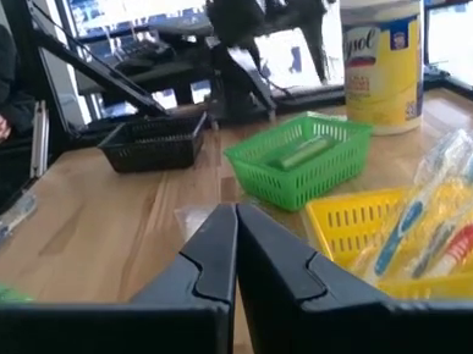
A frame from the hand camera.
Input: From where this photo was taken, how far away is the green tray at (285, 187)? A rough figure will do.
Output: Looks like 16 inches.
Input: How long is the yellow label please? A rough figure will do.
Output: Looks like 6 inches.
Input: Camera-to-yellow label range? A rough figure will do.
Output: 20 inches, roughly.
